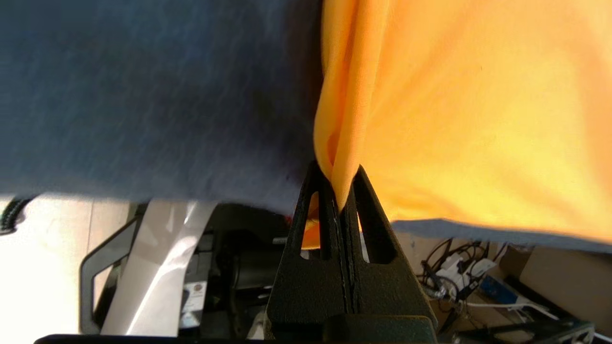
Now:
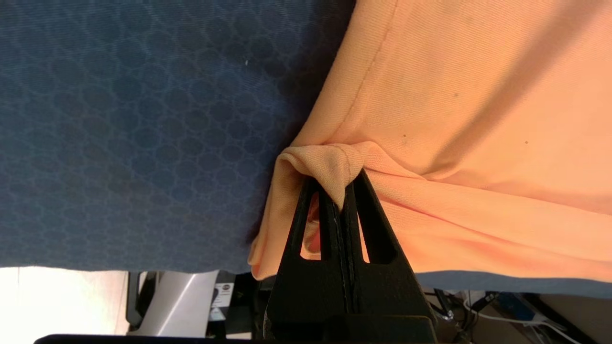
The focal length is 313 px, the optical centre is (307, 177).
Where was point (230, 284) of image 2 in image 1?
[202, 283]
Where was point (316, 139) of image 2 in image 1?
moved
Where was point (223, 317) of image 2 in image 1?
[196, 322]
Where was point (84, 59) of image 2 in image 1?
out of view
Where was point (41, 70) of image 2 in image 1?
out of view
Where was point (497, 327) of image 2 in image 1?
[482, 314]
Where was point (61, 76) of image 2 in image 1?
out of view
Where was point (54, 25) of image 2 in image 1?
out of view
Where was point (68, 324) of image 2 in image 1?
out of view
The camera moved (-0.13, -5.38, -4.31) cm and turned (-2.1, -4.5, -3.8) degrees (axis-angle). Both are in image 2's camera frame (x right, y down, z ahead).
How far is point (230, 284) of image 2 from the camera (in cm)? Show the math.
Same point in image 1: (202, 283)
Lens distortion: small
Corrected for the turn = (202, 283) rotated by (2.1, 4.5, 3.8) degrees = (224, 262)
Disparity in y = 262 - 284 = -22 px
Pixels from centre = 262 - 177 = 85 px
Depth = (focal length · move down - pixels from centre · move ahead) / disparity = (313 · (-5.38) - 85 · (-4.31)) / (-22) = (-1683.94 - (-366.35)) / (-22) = -1317.59 / (-22) = 59.9 cm
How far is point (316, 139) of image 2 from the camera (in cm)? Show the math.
Same point in image 1: it moved, so can't triangulate
Depth by eye ≈ 10.9 cm
